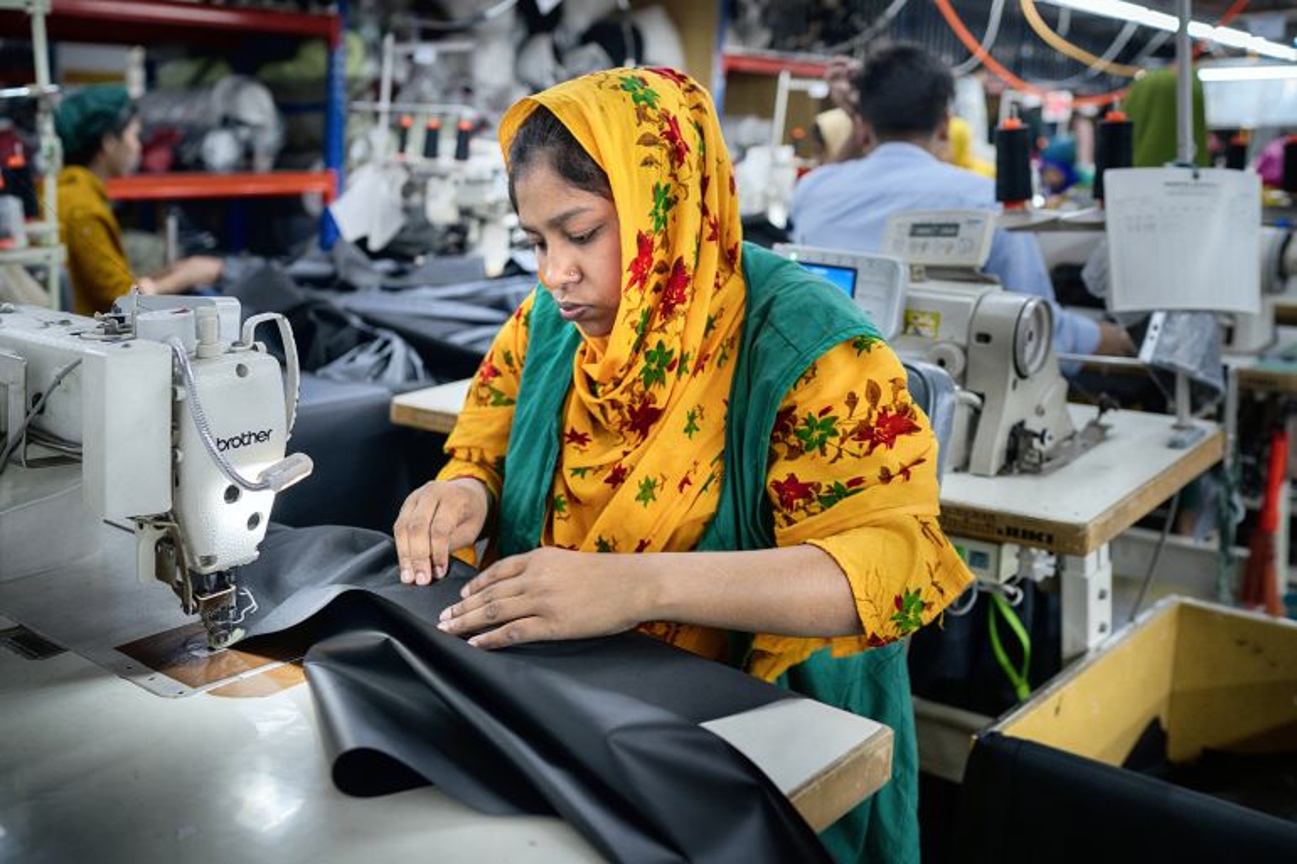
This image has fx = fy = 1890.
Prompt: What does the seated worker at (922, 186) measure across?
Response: Roughly 1.3 feet

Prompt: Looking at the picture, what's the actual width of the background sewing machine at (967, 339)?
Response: Roughly 0.6 feet

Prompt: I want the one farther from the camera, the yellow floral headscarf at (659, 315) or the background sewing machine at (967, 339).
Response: The background sewing machine

